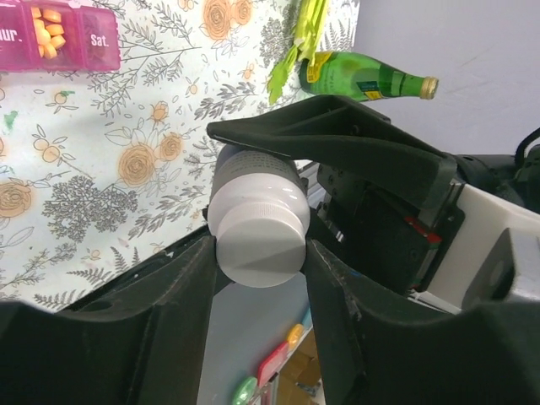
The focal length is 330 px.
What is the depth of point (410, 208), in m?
0.16
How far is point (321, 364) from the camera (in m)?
0.11
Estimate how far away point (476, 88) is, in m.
0.57
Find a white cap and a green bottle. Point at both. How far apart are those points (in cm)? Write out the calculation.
White cap: at (259, 236), depth ≈ 13.5 cm
Green bottle: at (357, 76), depth ≈ 45.2 cm
Difference across the image ≈ 23.1 cm
Depth difference = 45.2 − 13.5 = 31.7 cm
Distance = √(difference across the image² + depth difference²) = √(23.1² + 31.7²) = 39.2 cm
